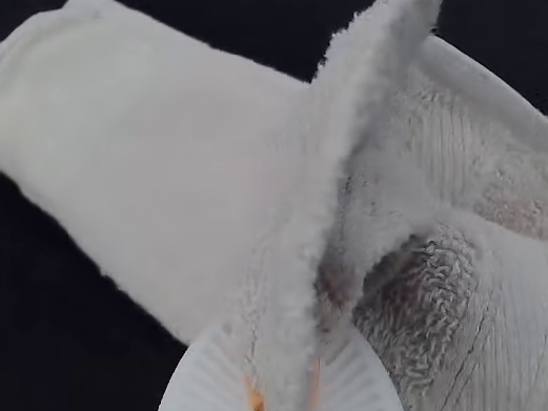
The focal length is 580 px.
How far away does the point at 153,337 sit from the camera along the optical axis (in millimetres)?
211

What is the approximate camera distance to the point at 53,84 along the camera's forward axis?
0.24 metres

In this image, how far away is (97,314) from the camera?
0.22 metres

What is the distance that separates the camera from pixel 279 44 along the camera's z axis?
0.799ft

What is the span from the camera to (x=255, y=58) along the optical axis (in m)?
0.24

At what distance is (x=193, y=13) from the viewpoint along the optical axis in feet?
0.89

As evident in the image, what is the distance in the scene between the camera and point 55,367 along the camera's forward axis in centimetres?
22.2
